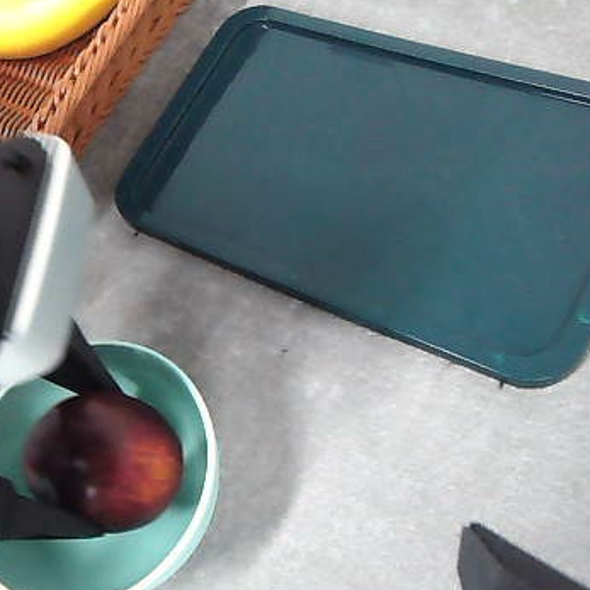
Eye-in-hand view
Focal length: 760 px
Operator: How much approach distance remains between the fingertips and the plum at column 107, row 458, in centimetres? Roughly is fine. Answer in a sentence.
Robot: Along the tool axis, the plum at column 107, row 458 sits beyond the tool tip by 17 centimetres.
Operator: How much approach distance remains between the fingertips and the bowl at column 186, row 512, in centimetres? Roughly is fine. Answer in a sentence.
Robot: Along the tool axis, the bowl at column 186, row 512 sits beyond the tool tip by 20 centimetres.
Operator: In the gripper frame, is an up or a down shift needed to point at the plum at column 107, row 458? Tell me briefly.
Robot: Move the gripper down.
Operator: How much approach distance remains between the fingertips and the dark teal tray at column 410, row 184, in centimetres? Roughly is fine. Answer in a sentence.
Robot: Along the tool axis, the dark teal tray at column 410, row 184 sits beyond the tool tip by 30 centimetres.
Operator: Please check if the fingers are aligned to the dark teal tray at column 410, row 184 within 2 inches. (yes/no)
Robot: No
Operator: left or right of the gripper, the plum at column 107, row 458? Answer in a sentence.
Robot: From the hand's current position, the plum at column 107, row 458 is to the left.
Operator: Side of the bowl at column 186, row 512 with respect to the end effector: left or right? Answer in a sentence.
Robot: To bring the tool in line with the bowl at column 186, row 512, nudge it left.
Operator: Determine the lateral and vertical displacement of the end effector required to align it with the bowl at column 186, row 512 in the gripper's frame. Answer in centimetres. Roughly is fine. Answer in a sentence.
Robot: It's 2 centimetres to the left and 12 centimetres down in the gripper's frame.
